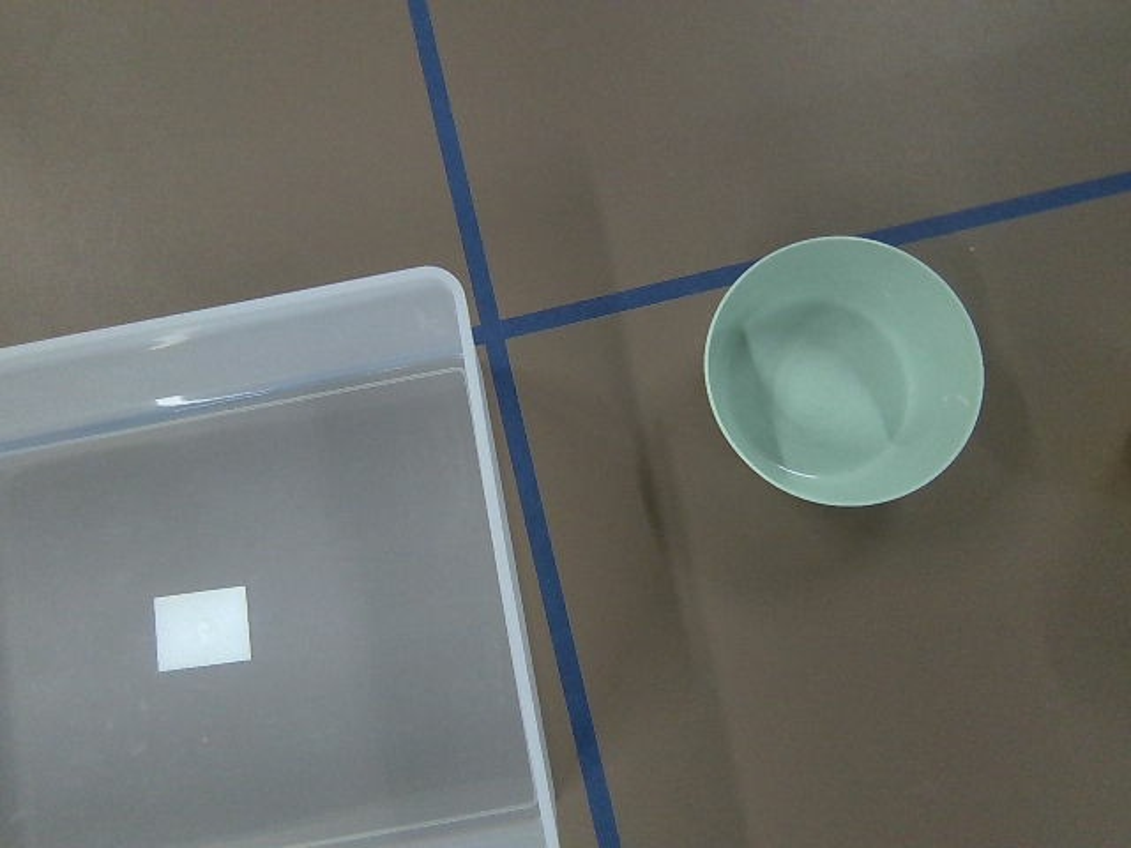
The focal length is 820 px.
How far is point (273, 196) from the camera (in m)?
0.425
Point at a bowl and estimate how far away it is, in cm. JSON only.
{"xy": [847, 371], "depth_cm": 40.3}
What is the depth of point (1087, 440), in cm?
39.6
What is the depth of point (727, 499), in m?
0.398
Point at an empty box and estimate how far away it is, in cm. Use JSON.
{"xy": [469, 354], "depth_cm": 31.4}
